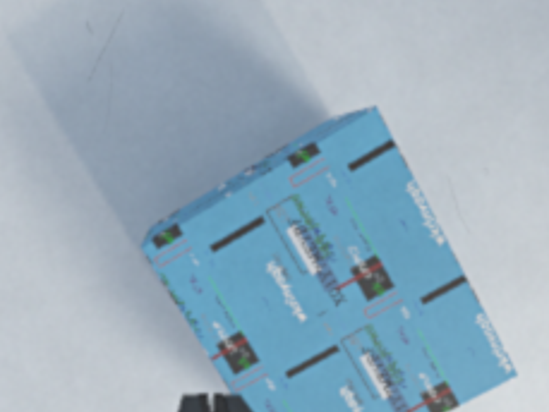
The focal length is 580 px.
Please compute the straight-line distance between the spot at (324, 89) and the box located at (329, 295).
0.106m
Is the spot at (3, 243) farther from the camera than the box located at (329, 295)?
yes
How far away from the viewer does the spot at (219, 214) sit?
0.219m
